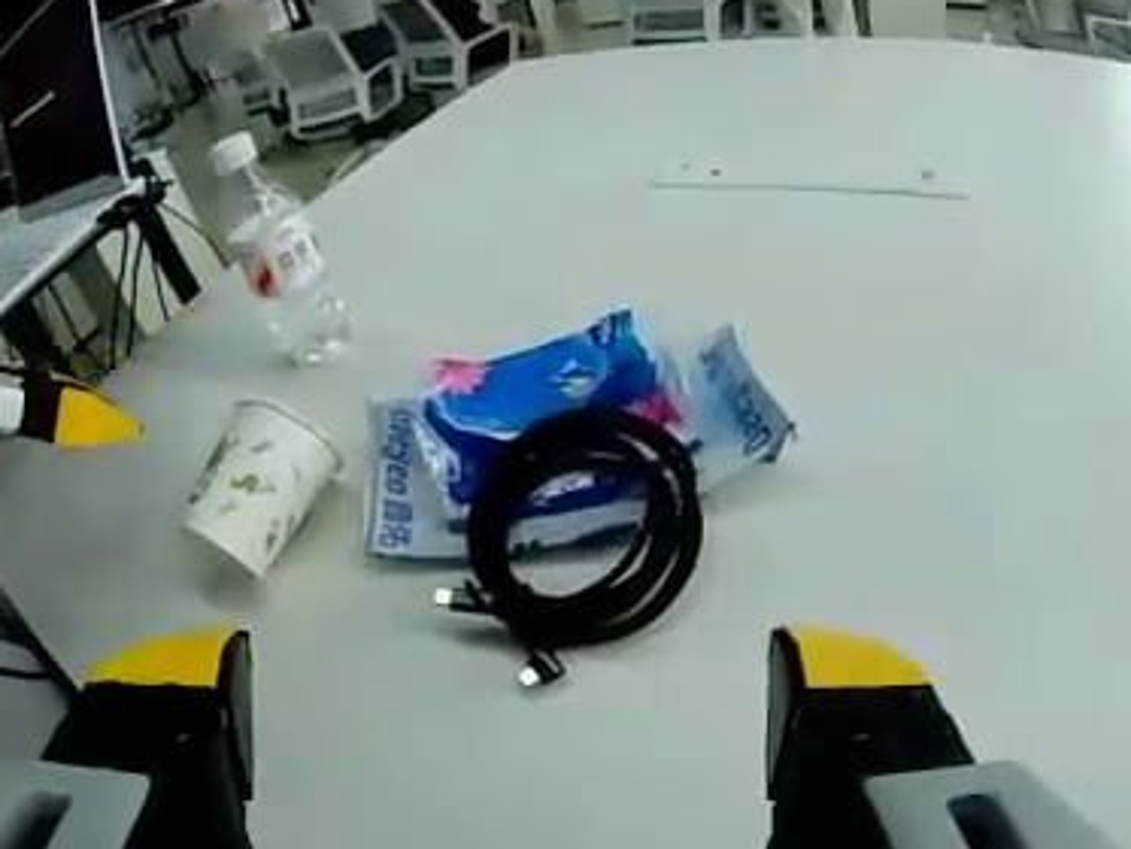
If this photo were rotated 90 degrees counterclockwise, would the paper cup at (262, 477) end up nearer the bottom or top?
A: bottom
B: top
Answer: A
Tapping the paper cup on its right edge sends it which way, away from the centre or toward the centre of the image?
A: away from the centre
B: toward the centre
Answer: A
